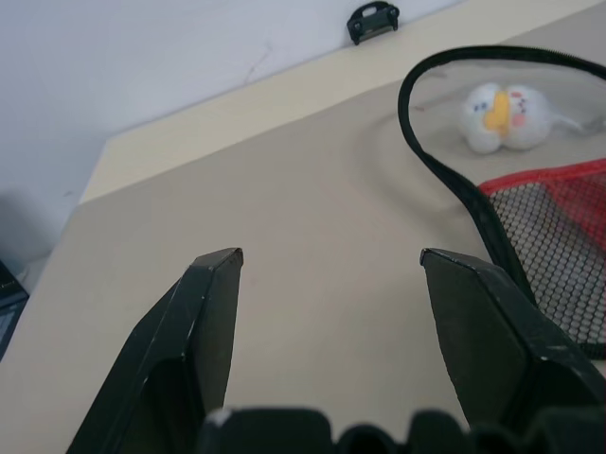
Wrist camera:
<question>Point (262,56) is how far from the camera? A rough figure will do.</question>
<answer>Estimated at 57 cm.</answer>
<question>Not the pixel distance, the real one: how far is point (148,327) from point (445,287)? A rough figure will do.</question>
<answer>Around 7 cm, point to point.</answer>
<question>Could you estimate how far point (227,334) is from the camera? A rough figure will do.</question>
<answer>I'd say 8 cm.</answer>
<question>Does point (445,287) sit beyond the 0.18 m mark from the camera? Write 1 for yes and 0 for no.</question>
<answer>0</answer>
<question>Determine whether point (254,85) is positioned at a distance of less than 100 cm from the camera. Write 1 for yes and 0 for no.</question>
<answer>1</answer>
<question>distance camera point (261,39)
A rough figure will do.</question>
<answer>56 cm from the camera.</answer>
